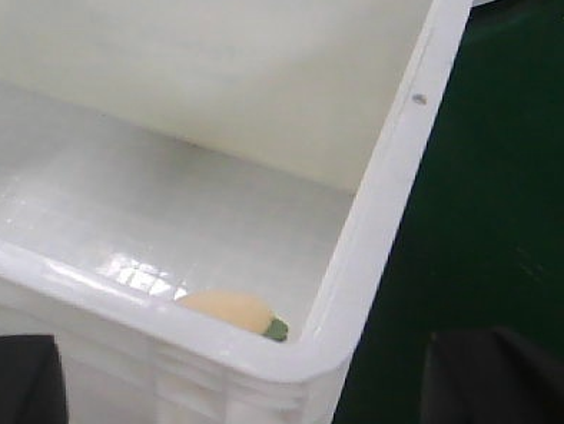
Can you tell how far point column 145, row 176 is from the camera? Report lengths in cm. Return JSON.
=> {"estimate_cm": 50.4}
Can you tell how far point column 193, row 12 is from the camera? Report lengths in cm. Return JSON.
=> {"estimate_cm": 44.5}
Can you tell how far point column 305, row 404 is from the camera? Report lengths in cm. Return JSON.
=> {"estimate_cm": 22.4}
Can you tell how far point column 357, row 111 is from the camera? Report lengths in cm. Return JSON.
=> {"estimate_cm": 45.6}
Can you tell how far point column 435, row 235 is from the camera? Report lengths in cm. Return JSON.
=> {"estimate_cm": 48.7}
Can you tell how far point column 193, row 131 is from the camera? Report lengths in cm. Return JSON.
=> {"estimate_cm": 51.9}
